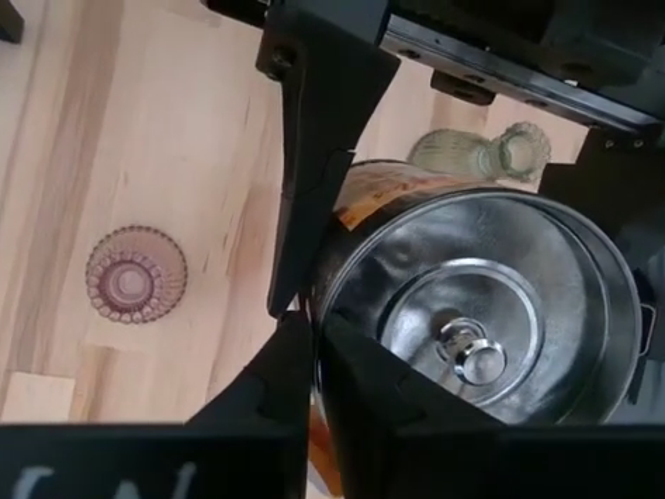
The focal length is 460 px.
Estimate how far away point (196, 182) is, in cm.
33.3
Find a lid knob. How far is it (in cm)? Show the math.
Pixel: (474, 353)
Endpoints: (452, 371), (485, 338)
Size in pixels = sqrt((485 - 452)^2 + (371 - 338)^2) = 47 px
Real size: about 1.1 cm
Distance from the camera = focal length * real size / size in pixels = 460 * 1.1 / 47 = 10.8 cm
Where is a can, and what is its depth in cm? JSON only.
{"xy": [477, 276], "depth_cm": 10.8}
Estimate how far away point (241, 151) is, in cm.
34.0
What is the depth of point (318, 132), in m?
0.11
